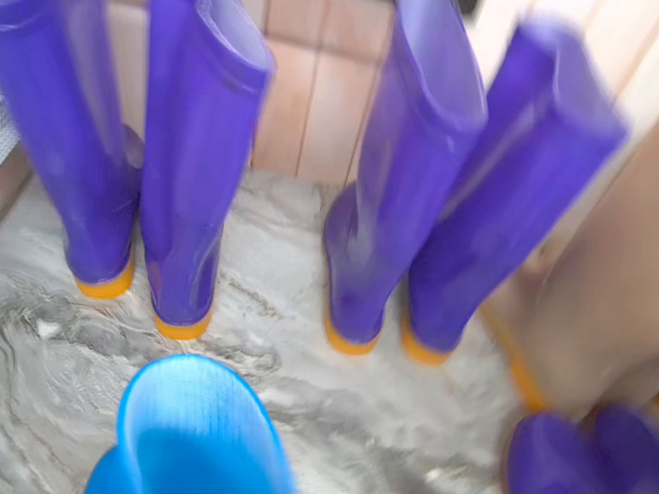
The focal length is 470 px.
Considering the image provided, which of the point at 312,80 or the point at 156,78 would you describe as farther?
the point at 312,80

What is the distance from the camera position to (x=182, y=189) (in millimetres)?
340

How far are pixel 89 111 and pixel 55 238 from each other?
216mm

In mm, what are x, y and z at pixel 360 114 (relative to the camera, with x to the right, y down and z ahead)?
(36, -153, 632)

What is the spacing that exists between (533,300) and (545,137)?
0.207 meters

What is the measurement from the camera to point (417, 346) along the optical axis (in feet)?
1.569

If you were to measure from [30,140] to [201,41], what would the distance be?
0.466 feet

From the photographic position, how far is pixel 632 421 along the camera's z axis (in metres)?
0.435

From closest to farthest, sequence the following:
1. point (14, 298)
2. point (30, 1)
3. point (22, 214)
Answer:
point (30, 1)
point (14, 298)
point (22, 214)

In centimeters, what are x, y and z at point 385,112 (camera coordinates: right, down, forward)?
(3.7, -8.5, 34.6)

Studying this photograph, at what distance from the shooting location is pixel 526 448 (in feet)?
1.288

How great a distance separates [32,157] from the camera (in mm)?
336

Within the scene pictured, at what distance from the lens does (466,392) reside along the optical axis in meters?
0.476

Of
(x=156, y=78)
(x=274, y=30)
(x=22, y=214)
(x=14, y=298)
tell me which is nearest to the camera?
(x=156, y=78)

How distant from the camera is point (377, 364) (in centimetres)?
47.5

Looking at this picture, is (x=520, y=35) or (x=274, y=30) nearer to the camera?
(x=520, y=35)

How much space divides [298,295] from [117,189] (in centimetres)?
20.9

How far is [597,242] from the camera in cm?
40.8

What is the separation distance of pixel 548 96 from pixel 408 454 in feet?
0.945

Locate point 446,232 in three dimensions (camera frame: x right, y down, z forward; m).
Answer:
(0.099, -0.008, 0.414)

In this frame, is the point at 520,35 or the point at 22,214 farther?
the point at 22,214

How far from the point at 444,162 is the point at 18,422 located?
0.378m

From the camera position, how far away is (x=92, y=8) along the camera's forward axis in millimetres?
354
